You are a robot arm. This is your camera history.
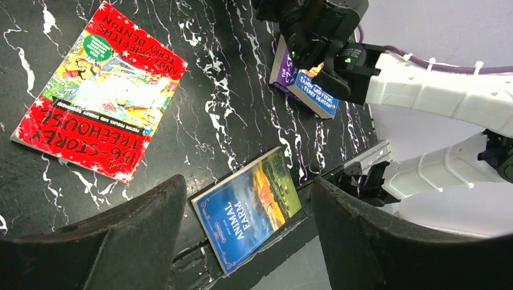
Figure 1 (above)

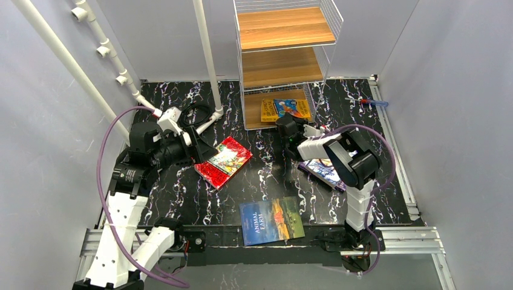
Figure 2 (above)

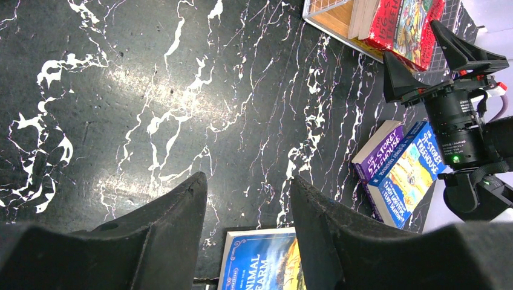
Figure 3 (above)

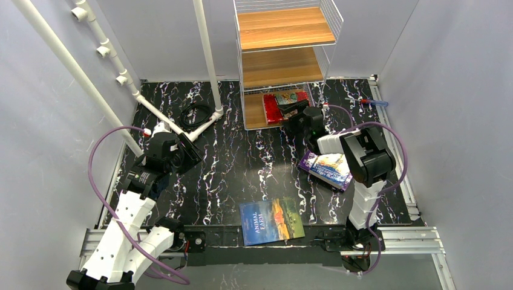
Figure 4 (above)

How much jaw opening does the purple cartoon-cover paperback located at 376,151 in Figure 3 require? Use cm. 5.2
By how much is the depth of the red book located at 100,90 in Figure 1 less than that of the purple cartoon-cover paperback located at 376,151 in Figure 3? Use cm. 18.5
